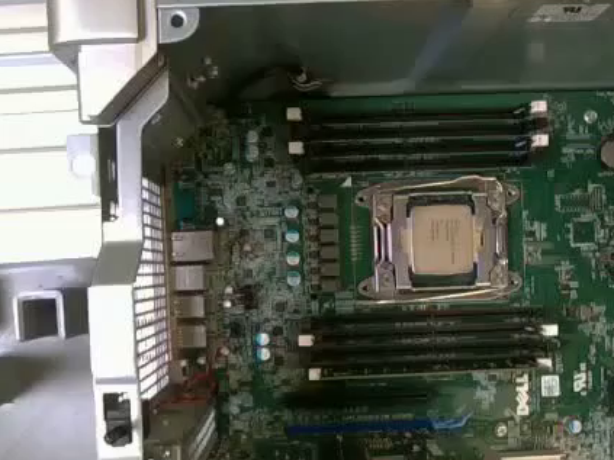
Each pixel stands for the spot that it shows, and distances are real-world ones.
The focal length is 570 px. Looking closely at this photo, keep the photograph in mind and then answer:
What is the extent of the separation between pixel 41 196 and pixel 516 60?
0.302 m

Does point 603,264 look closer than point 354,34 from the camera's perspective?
No

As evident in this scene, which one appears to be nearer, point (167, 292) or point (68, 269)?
point (167, 292)

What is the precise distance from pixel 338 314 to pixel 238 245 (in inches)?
2.97

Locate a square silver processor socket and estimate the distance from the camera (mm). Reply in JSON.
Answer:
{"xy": [439, 235], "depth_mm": 352}

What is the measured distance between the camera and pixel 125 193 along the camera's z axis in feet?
0.734

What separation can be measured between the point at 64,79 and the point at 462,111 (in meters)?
0.259

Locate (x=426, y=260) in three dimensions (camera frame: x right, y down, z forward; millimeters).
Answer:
(73, 19, 350)

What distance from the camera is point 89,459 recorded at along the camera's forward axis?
36.1 cm

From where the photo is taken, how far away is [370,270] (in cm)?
35.6

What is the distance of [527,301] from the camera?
13.99 inches

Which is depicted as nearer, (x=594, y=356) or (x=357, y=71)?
(x=357, y=71)

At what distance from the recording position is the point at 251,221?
35.9 centimetres

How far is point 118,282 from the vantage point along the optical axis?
0.206 m

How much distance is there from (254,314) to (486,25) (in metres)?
0.204

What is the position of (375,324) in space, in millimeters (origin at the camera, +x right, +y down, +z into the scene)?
(42, 59, 351)

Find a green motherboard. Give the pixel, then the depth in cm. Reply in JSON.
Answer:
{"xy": [590, 234], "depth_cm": 35.9}

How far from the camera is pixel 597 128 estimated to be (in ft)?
1.194

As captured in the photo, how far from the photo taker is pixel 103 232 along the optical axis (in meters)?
0.222
